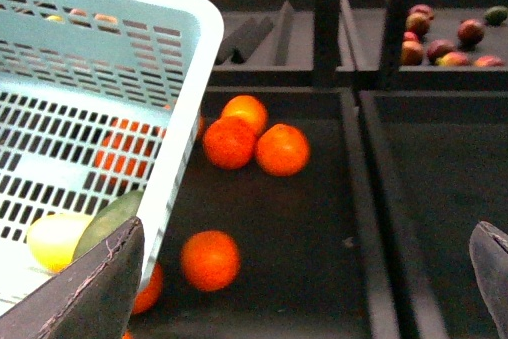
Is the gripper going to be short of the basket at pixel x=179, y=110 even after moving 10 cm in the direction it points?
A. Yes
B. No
A
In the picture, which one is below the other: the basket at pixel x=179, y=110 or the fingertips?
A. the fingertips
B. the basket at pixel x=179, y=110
A
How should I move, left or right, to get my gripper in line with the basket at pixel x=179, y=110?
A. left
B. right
A
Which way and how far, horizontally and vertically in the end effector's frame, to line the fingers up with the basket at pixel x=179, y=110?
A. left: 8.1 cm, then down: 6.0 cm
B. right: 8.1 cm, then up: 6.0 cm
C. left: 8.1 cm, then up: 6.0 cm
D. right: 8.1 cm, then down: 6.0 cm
A
